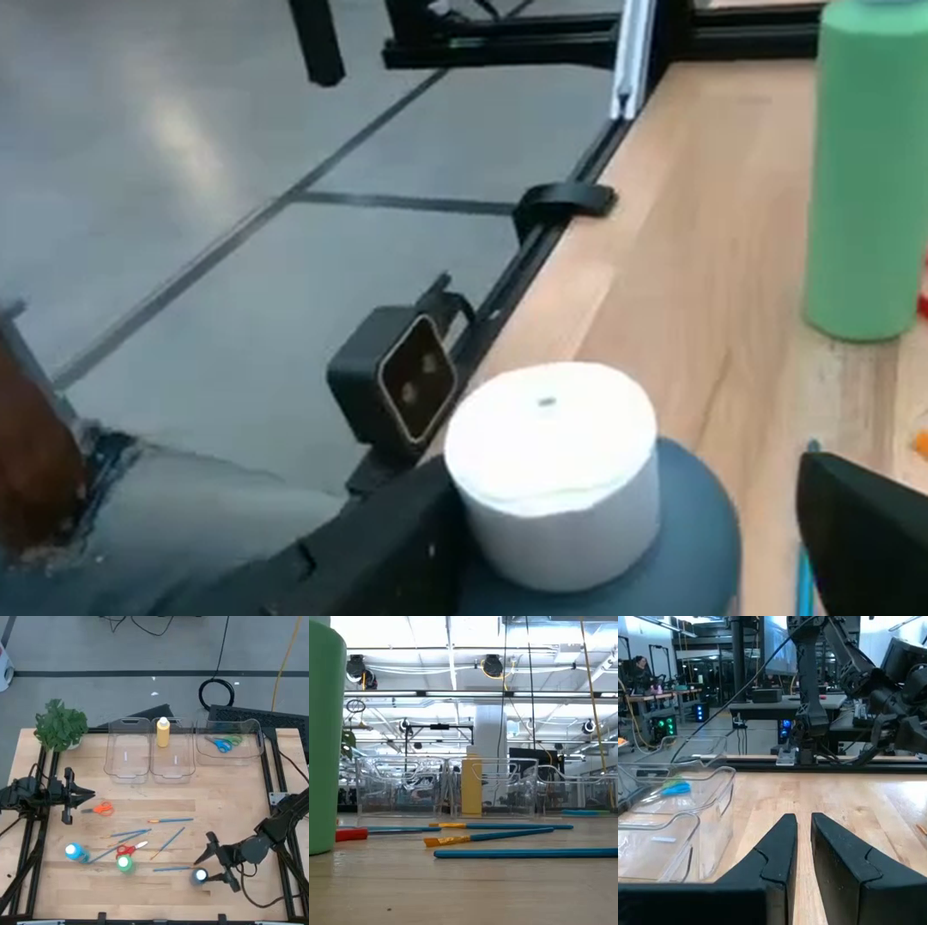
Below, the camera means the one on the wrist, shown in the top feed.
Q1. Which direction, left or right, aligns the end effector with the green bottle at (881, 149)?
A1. Right

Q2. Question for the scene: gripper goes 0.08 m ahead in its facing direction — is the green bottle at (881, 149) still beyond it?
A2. Yes

